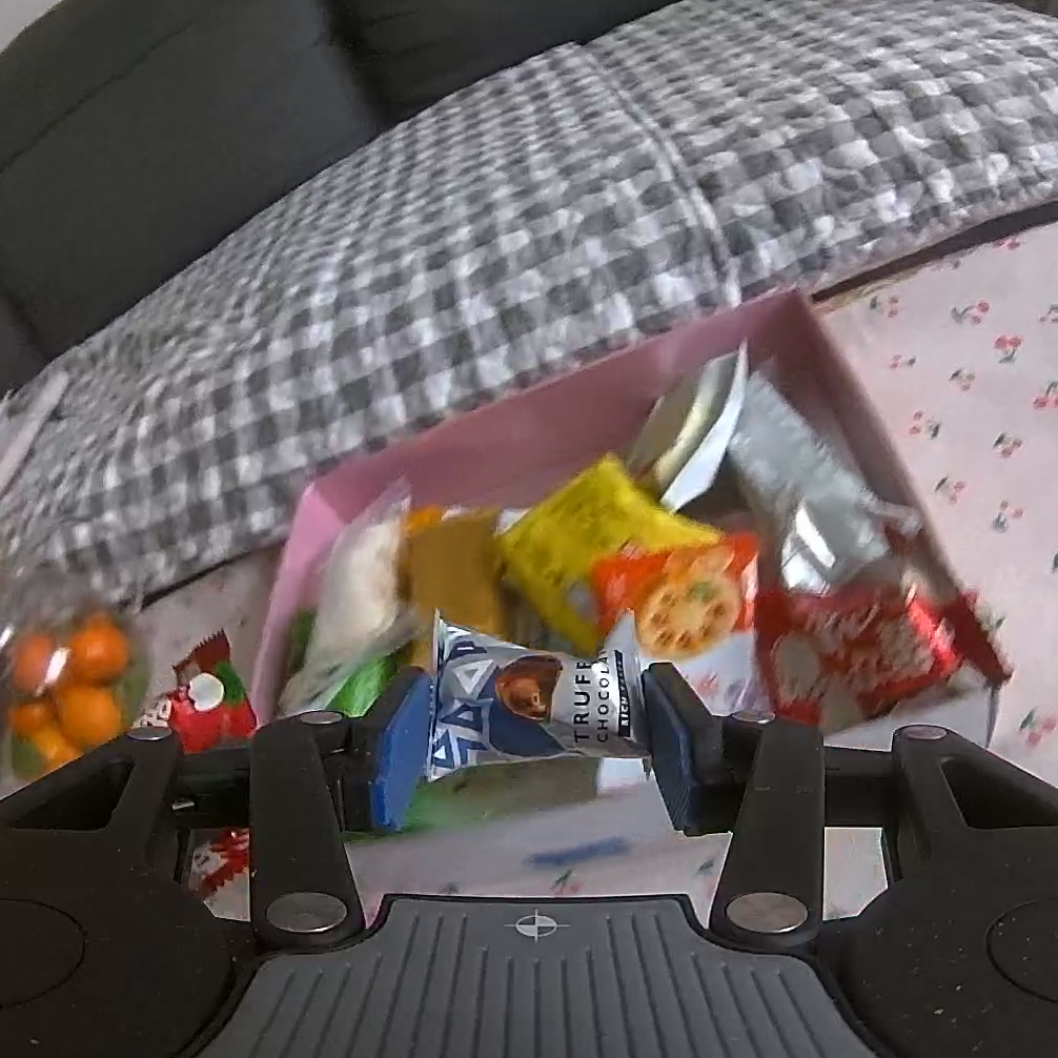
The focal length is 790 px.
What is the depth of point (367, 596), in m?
0.271
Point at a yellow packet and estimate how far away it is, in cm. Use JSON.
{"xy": [598, 513], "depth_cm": 26.3}
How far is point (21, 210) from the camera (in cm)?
81.1
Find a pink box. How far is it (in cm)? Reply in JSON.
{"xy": [505, 452], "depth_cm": 35.8}
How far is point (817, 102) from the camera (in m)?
0.360
